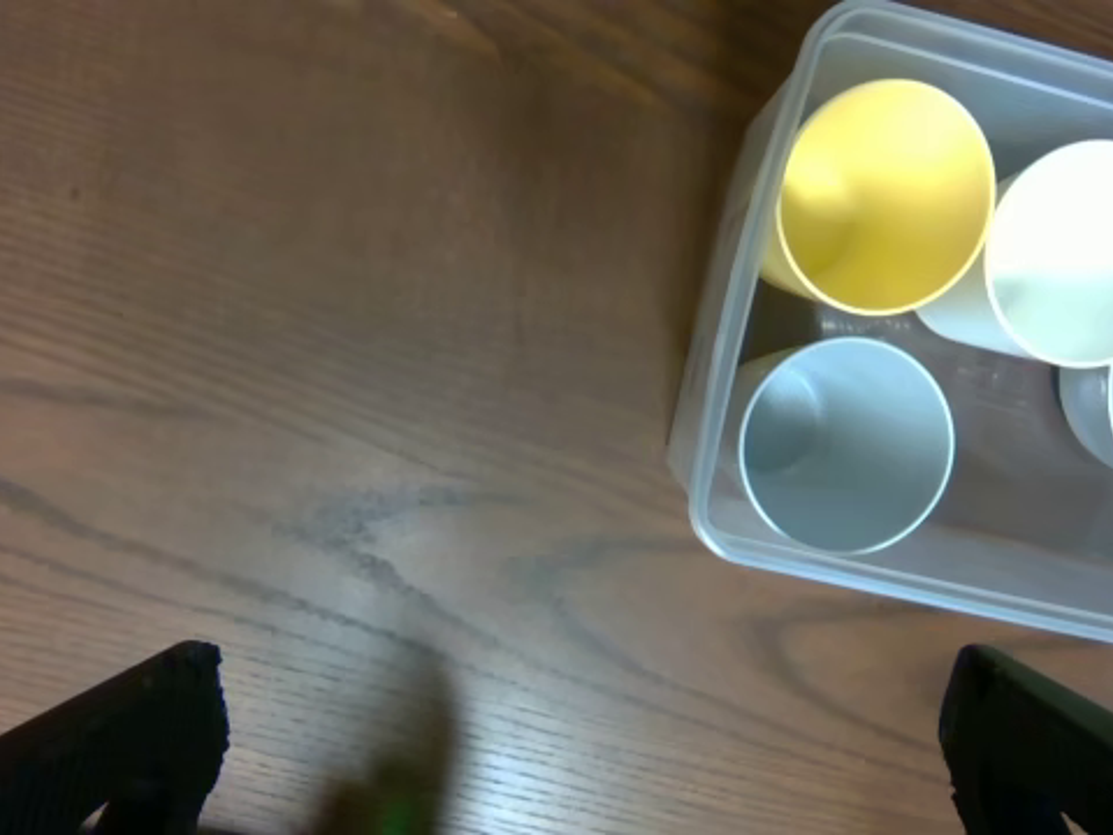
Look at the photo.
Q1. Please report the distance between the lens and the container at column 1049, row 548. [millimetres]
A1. 364 mm.

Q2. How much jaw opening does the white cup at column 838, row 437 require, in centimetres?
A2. 7.9 cm.

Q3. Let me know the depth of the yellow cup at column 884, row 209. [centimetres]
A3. 30.2 cm.

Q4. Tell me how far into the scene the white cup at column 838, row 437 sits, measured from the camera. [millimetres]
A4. 325 mm.

